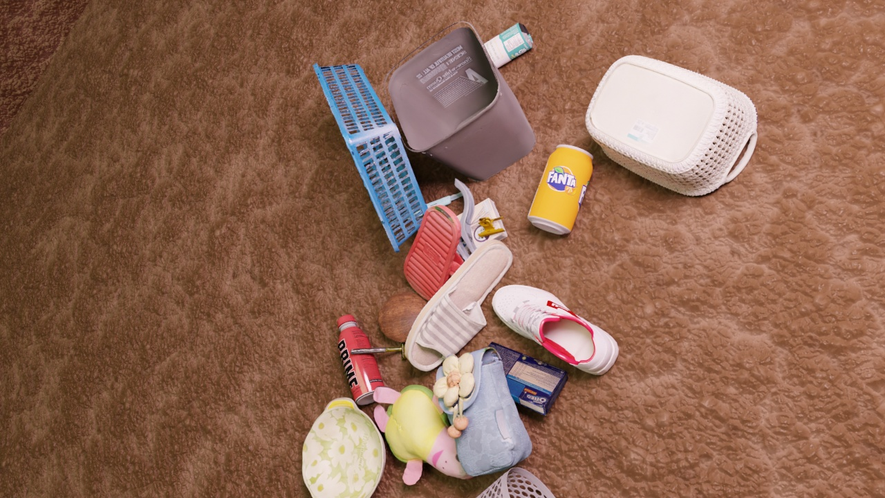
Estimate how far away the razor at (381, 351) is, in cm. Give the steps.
Edges: (349, 353), (404, 348)
Physical size across the view ≈ 10.6 cm
Size in pixels = √((404 - 349)² + (353 - 348)²) = 55 px
Focal length ≈ 630 px
Distance from the camera = focal length · physical size / size in pixels = 630 · 10.6 / 55 = 121.4 cm
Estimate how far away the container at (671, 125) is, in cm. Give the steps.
Edges: (594, 92), (749, 159)
Physical size across the view ≈ 26.9 cm
Size in pixels = √((749 - 594)² + (159 - 92)²) = 169 px
Distance from the camera = focal length · physical size / size in pixels = 630 · 26.9 / 169 = 100.3 cm
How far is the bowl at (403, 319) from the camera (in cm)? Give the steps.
Edges: (411, 291), (386, 337)
Physical size across the view ≈ 9.9 cm
Size in pixels = √((411 - 386)² + (337 - 291)²) = 52 px
Distance from the camera = focal length · physical size / size in pixels = 630 · 9.9 / 52 = 119.9 cm
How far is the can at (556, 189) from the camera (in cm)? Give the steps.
Edges: (577, 146), (546, 231)
Physical size across the view ≈ 15.7 cm
Size in pixels = √((577 - 546)² + (231 - 146)²) = 90 px
Distance from the camera = focal length · physical size / size in pixels = 630 · 15.7 / 90 = 109.9 cm
